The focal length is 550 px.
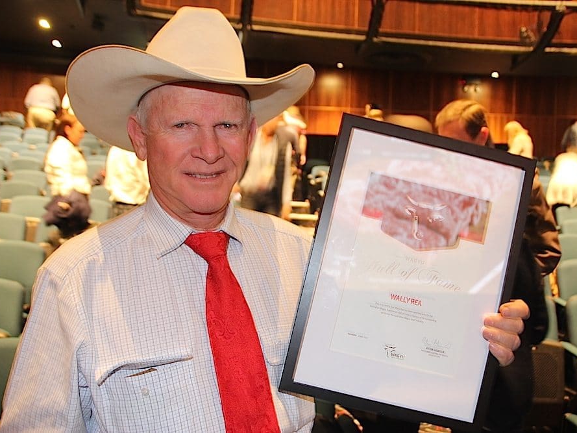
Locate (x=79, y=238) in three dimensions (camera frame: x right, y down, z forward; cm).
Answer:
(-52, 5, 138)

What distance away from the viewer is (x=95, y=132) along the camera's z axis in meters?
1.74

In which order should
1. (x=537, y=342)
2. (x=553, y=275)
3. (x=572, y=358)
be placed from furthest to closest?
1. (x=553, y=275)
2. (x=572, y=358)
3. (x=537, y=342)

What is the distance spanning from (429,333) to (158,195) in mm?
765

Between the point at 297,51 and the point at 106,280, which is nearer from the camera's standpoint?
the point at 106,280

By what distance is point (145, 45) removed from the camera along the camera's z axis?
38.3 ft

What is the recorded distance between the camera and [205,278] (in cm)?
140

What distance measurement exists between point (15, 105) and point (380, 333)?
17.0 meters

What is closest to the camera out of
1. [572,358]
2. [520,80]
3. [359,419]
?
[359,419]

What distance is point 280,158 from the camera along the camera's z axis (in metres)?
5.10

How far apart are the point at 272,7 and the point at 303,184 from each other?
342 cm

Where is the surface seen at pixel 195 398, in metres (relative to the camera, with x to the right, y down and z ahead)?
(-0.21, 0.42, 1.27)

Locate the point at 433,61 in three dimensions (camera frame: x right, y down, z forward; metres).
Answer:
(3.27, -3.48, 12.40)

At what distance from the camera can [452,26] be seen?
10972 millimetres

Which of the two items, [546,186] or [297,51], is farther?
[297,51]

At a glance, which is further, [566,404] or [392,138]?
[566,404]

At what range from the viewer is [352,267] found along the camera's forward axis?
1.25 m

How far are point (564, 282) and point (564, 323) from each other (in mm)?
539

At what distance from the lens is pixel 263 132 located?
4983 millimetres

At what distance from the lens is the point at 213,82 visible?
137 cm

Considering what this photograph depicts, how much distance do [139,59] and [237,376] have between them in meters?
0.78

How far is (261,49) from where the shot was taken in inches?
452

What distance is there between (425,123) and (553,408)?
1.89m
